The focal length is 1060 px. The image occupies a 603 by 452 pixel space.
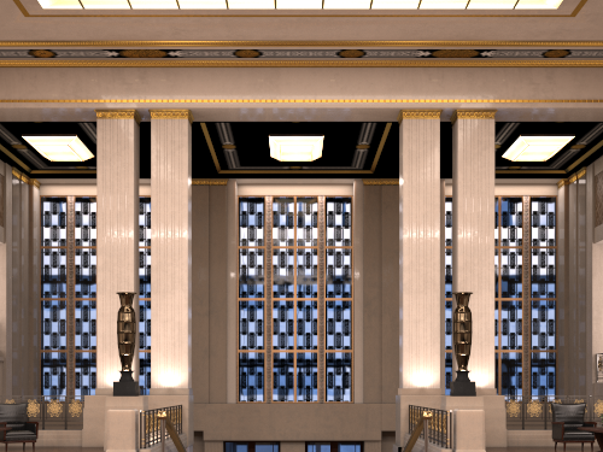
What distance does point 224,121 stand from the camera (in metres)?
21.4

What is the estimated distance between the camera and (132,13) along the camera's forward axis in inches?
721

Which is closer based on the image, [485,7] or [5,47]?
[485,7]

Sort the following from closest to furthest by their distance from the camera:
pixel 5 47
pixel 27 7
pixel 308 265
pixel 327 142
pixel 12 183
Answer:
pixel 27 7
pixel 5 47
pixel 327 142
pixel 12 183
pixel 308 265

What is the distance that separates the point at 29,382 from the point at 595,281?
14.0 m

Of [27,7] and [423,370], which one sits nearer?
[27,7]

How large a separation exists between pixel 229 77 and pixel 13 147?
6512mm

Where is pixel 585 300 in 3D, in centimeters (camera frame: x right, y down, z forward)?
(678, 179, 2543)

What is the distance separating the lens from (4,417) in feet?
61.0

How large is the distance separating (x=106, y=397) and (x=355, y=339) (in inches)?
384

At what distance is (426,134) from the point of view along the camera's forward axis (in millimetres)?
20563

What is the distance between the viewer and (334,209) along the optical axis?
27.8 metres

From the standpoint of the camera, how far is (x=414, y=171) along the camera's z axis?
20.5 meters

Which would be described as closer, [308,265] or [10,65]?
[10,65]

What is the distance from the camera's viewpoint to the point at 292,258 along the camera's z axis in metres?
27.6

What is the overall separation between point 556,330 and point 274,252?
756 centimetres

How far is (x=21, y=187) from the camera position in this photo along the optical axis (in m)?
26.4

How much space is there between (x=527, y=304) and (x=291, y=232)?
6377 mm

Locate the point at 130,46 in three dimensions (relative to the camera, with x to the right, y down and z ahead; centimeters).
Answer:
(-307, -317, 1975)

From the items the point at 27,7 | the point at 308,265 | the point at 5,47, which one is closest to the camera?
the point at 27,7

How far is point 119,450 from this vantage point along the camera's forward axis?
569 inches

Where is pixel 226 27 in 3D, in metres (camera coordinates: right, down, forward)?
(-1.30, -3.37, 18.99)

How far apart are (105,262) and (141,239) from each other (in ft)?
24.6
